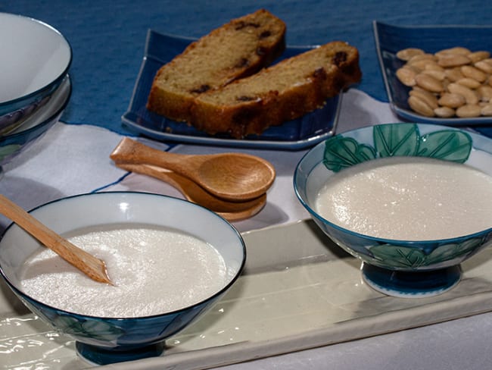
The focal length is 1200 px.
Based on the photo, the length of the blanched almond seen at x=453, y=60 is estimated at 0.02 metres.
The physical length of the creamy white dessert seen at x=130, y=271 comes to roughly 0.10 metres.
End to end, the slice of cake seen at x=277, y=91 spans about 0.12 metres.
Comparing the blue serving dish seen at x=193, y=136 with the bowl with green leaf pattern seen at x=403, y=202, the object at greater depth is the blue serving dish.
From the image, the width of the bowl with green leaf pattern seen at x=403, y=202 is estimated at 0.11 metres.
